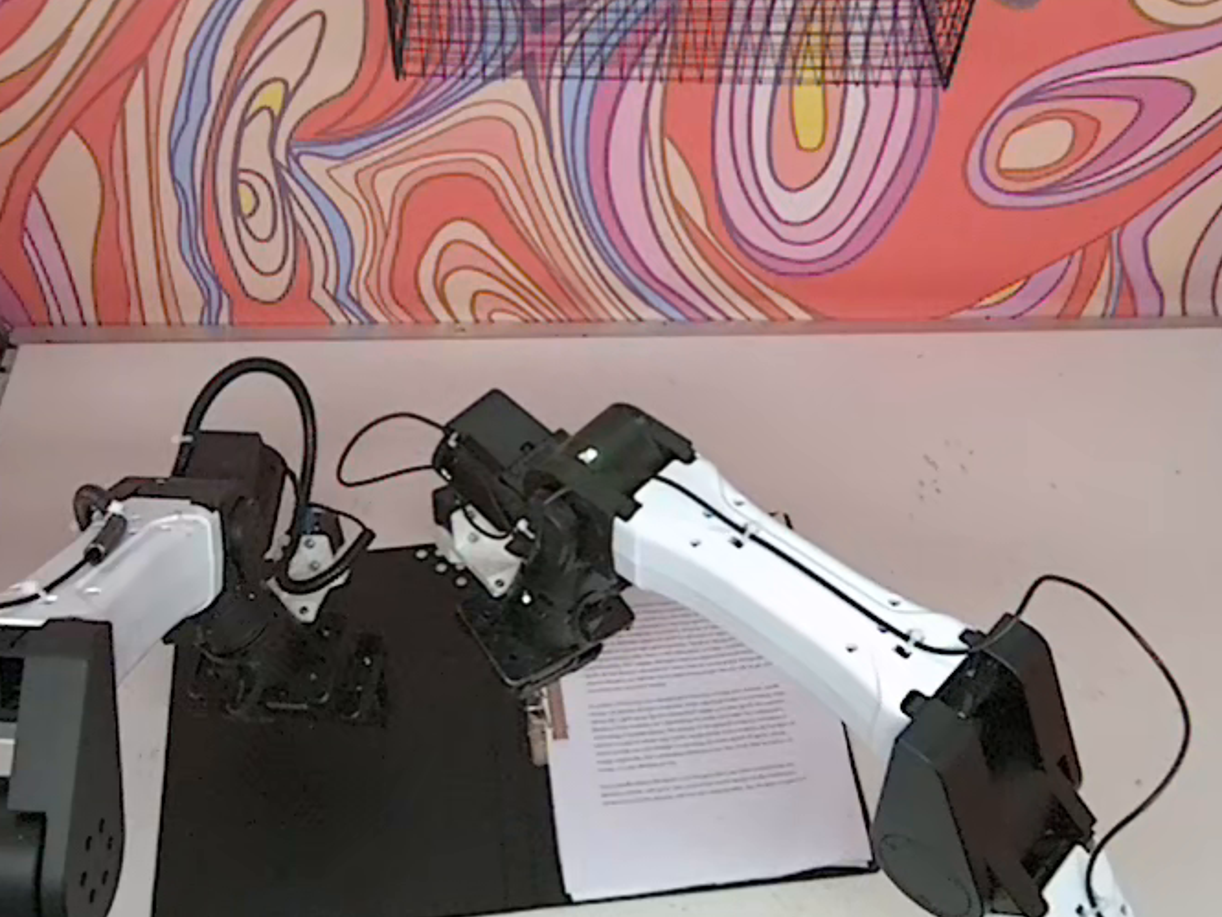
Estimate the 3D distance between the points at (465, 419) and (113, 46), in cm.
51.2
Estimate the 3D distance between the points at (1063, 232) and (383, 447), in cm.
72.1
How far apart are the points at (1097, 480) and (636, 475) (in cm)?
60.9
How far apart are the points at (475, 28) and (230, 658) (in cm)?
53.2
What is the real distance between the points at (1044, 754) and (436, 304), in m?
0.774
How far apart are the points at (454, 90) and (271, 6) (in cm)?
15.6
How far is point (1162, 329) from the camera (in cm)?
129.3
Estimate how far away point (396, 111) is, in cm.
110.6
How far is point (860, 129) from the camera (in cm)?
113.1
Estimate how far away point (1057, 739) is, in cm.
63.4
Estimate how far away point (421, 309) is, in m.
1.263
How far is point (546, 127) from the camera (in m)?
1.127
